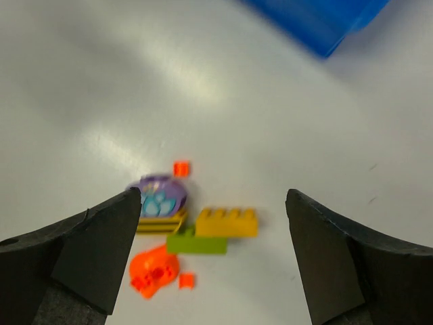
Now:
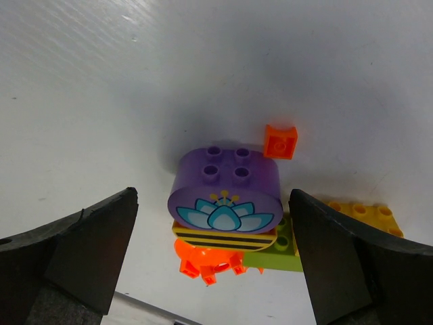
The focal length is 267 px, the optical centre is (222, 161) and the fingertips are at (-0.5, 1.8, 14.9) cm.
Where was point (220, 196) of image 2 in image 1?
[148, 187]
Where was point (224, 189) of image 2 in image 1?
[150, 183]
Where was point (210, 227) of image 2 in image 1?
[143, 214]
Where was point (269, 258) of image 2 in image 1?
[181, 241]
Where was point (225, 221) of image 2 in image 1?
[151, 208]
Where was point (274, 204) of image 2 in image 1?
[175, 191]
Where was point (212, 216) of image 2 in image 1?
[144, 205]
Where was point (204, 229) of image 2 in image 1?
[141, 217]
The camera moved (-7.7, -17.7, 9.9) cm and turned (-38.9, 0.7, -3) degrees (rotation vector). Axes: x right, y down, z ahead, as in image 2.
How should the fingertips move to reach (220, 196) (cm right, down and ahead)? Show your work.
Same point in image 1: (148, 187)
Lens distortion: small
With the camera's turn undone = (148, 187) rotated by (38.9, -0.7, 3) degrees = (133, -20)
Parallax in y = -20 - 196 = -216 px
Pixels from centre = -20 - 161 = -181 px
Depth = (focal length · move down - pixels from centre · move ahead) / parallax = (267 · (-17.7) - (-181) · 9.9) / (-216) = (-4725.9 - (-1791.9)) / (-216) = -2934 / (-216) = 13.6 cm
Right of the camera = (x - centre x) · depth / focal length = (220 - 222) · 13.6 / 267 = -0.1 cm
Down from the camera = (y - centre y) · depth / focal length = (196 - 161) · 13.6 / 267 = 1.8 cm
Offset = (right, down, depth) - fingertips = (-0.1, 1.8, 13.6) - (-0.5, 1.8, 14.9) = (0.4, 0.0, -1.3) cm
Between the fingers? maybe
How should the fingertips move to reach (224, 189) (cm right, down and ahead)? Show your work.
Same point in image 1: (150, 183)
Lens distortion: small
With the camera's turn undone = (150, 183) rotated by (38.9, -0.7, 3) degrees = (135, -26)
Parallax in y = -26 - 189 = -215 px
Pixels from centre = -26 - 161 = -187 px
Depth = (focal length · move down - pixels from centre · move ahead) / parallax = (267 · (-17.7) - (-187) · 9.9) / (-215) = (-4725.9 - (-1851.3)) / (-215) = -2874.6 / (-215) = 13.4 cm
Right of the camera = (x - centre x) · depth / focal length = (224 - 222) · 13.4 / 267 = 0.1 cm
Down from the camera = (y - centre y) · depth / focal length = (189 - 161) · 13.4 / 267 = 1.4 cm
Offset = (right, down, depth) - fingertips = (0.1, 1.4, 13.4) - (-0.5, 1.8, 14.9) = (0.6, -0.4, -1.5) cm
Between the fingers? maybe
